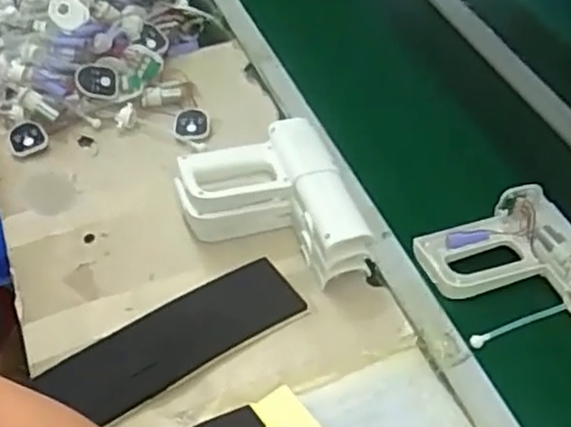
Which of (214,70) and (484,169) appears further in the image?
(484,169)

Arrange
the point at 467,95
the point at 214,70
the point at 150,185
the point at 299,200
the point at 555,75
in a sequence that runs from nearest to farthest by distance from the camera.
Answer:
the point at 299,200 → the point at 150,185 → the point at 214,70 → the point at 467,95 → the point at 555,75

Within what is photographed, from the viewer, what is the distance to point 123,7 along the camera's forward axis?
1092mm

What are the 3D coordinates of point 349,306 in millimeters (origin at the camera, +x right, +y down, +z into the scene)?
(74, 108, 794)

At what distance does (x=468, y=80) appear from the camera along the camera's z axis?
1.245 meters

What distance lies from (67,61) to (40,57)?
0.133ft

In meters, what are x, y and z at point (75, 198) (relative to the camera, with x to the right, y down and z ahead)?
(-0.282, -0.020, 0.937)

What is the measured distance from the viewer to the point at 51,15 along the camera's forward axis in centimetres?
103.5

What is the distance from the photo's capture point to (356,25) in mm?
1244

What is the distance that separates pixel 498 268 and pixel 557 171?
0.562 m

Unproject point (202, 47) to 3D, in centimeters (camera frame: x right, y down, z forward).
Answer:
(-13.2, -26.4, 112.3)

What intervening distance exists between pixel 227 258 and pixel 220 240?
0.97 inches

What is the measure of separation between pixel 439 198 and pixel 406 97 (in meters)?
0.256

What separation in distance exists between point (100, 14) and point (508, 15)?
78.5cm

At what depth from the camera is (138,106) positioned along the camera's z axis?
1.014 meters

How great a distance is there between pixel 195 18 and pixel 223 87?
15.4 centimetres

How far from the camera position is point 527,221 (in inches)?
32.42

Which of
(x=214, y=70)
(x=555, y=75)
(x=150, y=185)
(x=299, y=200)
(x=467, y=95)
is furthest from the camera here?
(x=555, y=75)

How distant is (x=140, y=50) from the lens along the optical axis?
104.6cm

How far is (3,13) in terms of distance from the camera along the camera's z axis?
1137 millimetres

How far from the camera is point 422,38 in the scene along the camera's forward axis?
1.196 metres

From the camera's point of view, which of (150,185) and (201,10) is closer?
(150,185)

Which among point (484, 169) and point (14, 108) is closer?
point (14, 108)
